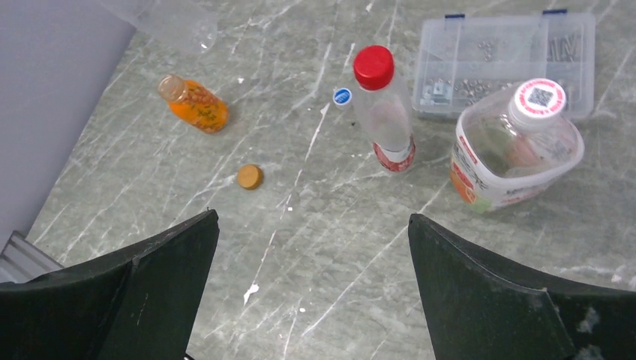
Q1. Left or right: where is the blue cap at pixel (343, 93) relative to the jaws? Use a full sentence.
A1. To line up with the blue cap at pixel (343, 93), the gripper must shift right.

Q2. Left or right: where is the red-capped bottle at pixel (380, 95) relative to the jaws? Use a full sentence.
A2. To line up with the red-capped bottle at pixel (380, 95), the gripper must shift right.

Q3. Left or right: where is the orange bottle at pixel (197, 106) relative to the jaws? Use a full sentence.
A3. To line up with the orange bottle at pixel (197, 106), the gripper must shift left.

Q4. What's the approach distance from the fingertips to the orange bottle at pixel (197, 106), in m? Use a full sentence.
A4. Only counting the approach direction, the orange bottle at pixel (197, 106) is forward of the fingertip plane by 0.326 m.

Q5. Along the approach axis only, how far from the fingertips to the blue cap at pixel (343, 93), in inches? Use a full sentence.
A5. Depth-wise, along the approach, the blue cap at pixel (343, 93) lies in front of the fingers by 13.3 in.

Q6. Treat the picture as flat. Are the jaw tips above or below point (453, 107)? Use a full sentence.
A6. In the picture, the jaw tips are below point (453, 107).

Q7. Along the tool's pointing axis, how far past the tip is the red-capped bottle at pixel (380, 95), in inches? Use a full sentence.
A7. The remaining forward travel before the fingers are even with the red-capped bottle at pixel (380, 95) is 5.8 in.

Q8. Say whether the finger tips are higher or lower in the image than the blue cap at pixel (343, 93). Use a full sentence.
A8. The finger tips are lower in the image.

